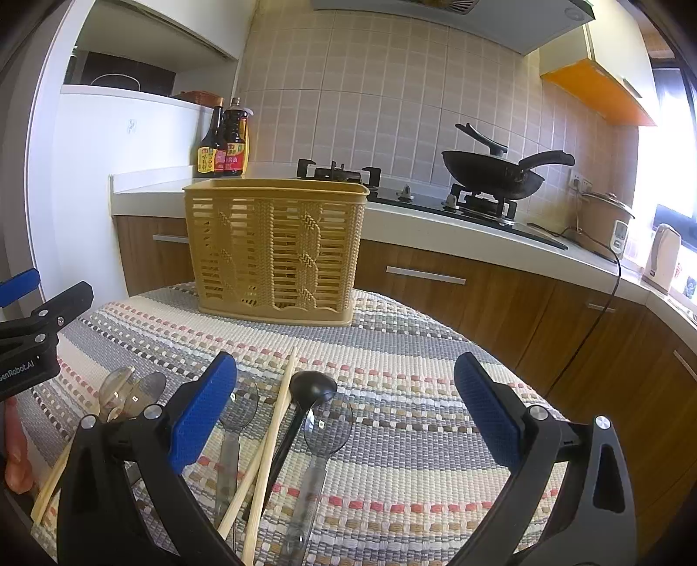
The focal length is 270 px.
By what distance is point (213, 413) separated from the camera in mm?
81

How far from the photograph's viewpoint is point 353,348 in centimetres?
26.5

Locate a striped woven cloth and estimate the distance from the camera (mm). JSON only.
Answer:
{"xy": [414, 392], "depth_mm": 217}

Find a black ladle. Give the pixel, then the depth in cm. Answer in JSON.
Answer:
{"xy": [312, 390], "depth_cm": 20.0}

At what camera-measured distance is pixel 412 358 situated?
0.259 meters

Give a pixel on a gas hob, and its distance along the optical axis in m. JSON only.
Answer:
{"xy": [340, 172], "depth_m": 0.663}

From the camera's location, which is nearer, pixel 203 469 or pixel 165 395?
pixel 203 469

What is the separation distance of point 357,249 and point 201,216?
161 mm

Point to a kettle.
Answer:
[662,259]

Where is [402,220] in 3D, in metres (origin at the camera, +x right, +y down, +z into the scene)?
(0.086, -0.097, 0.402)

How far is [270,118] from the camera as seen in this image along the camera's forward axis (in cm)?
86.2

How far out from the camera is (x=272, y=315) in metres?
0.285

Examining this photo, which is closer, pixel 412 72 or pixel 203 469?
pixel 203 469

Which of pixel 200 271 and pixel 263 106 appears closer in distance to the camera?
pixel 200 271

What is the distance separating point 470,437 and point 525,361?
0.491 metres

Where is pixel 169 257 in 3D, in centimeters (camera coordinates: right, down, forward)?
(-37.8, -5.6, 48.0)

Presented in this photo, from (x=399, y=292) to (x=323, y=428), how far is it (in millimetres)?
327

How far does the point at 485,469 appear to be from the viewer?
0.471 feet

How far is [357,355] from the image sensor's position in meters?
0.257

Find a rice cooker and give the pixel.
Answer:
[606, 222]

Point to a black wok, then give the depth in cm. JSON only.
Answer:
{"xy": [492, 172], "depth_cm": 54.6}

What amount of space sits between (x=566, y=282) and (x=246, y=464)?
0.616m

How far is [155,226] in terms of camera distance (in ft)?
1.470
